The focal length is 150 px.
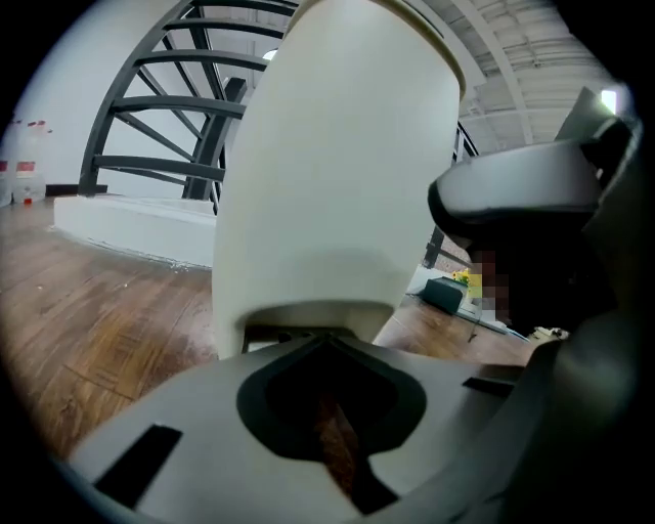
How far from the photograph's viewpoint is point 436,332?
0.352m

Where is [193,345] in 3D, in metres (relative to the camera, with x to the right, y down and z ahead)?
(-0.172, 0.107, 0.144)

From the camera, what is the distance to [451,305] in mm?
496

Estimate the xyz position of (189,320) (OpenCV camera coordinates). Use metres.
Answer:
(-0.208, 0.090, 0.176)

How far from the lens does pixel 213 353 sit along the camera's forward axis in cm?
14.6

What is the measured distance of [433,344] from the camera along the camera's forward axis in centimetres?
29.5

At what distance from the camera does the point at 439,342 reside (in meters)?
0.307

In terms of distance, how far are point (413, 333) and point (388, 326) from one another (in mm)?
72

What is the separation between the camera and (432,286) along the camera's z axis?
1.821 feet

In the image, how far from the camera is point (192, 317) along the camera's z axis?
184 millimetres

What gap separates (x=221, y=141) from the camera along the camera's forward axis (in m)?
1.046

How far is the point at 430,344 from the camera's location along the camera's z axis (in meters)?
0.293

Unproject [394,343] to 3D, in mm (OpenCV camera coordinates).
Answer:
(132, 166, 276)
